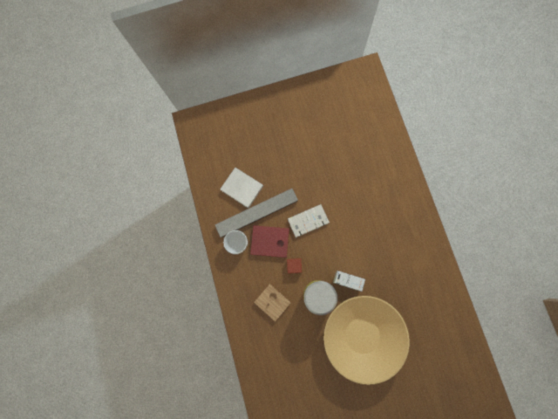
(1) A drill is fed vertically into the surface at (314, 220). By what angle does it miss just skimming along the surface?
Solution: 90 degrees
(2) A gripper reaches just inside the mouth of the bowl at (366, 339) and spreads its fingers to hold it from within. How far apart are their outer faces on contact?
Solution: 189 mm
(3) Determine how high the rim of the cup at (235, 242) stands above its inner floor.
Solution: 41 mm
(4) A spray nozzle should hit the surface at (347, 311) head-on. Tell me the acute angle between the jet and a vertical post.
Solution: 43 degrees
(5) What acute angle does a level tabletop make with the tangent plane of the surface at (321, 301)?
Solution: 0 degrees
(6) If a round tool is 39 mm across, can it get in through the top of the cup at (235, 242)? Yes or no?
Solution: yes
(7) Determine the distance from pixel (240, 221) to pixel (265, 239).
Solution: 81 mm
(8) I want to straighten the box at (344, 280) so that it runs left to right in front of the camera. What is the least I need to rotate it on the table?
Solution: 17 degrees
